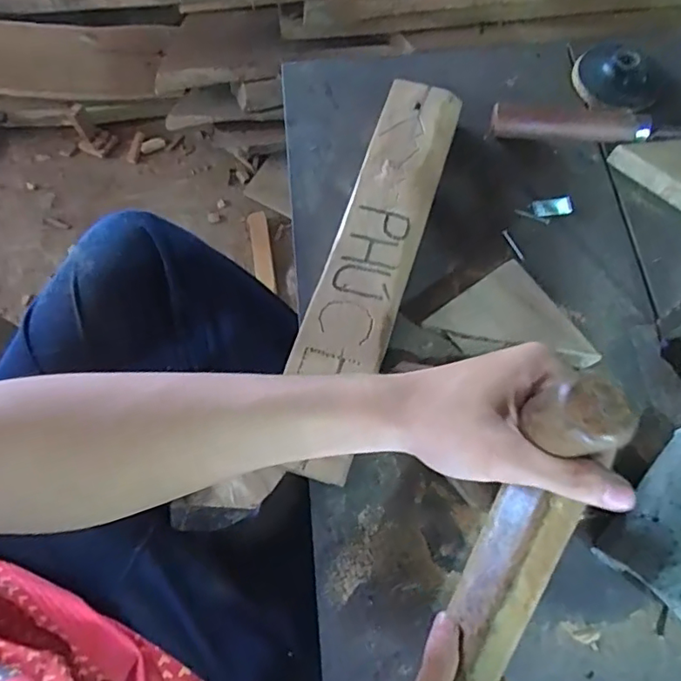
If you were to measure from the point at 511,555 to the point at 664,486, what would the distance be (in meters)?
0.15

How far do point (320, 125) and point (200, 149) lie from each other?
97.1cm

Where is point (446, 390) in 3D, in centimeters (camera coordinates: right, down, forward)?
(5.5, 2.6, 29.3)

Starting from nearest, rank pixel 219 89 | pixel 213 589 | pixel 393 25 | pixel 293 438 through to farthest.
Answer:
1. pixel 293 438
2. pixel 213 589
3. pixel 393 25
4. pixel 219 89

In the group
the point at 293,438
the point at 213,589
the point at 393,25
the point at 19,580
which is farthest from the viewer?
the point at 393,25

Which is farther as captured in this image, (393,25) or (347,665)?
(393,25)

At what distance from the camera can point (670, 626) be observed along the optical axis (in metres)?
0.41

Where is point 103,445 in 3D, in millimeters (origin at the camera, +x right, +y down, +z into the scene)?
(-124, 55, 294)

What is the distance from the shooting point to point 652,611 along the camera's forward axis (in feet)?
1.38

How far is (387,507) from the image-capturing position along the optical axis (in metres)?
0.45

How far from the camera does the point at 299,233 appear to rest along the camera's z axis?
545mm

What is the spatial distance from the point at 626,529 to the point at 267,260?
1119mm

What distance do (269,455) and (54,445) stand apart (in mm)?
111

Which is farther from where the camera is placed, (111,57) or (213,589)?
(111,57)

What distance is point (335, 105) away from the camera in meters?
0.59

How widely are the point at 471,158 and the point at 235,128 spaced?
939 mm

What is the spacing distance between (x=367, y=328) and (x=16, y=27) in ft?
5.09

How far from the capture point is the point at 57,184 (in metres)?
1.43

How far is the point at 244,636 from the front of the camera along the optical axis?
43.4 cm

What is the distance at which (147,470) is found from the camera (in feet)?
1.00

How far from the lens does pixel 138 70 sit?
154.1 centimetres

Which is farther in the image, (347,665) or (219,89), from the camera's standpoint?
(219,89)

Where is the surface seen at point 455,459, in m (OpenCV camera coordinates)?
(0.058, 0.060, 0.284)
